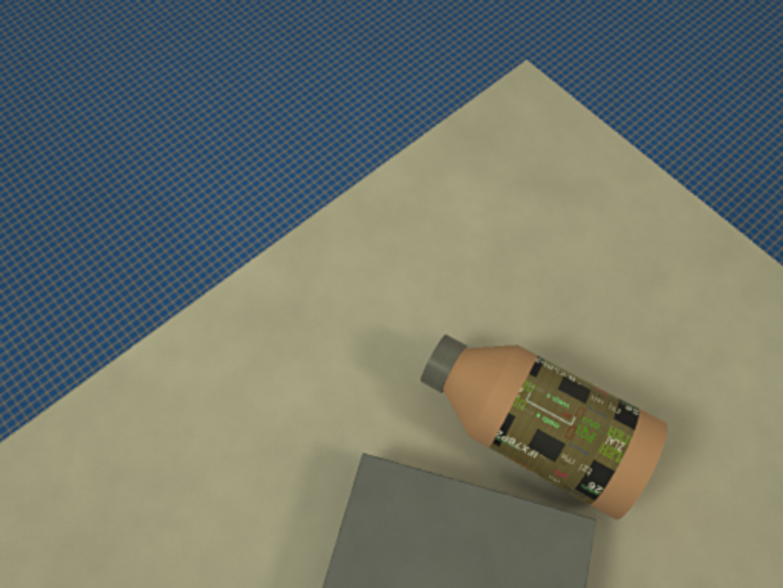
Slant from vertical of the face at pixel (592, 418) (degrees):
84
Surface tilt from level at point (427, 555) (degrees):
0
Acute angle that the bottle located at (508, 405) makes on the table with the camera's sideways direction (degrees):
30
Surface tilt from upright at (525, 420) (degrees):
61
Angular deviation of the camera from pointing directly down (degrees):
24
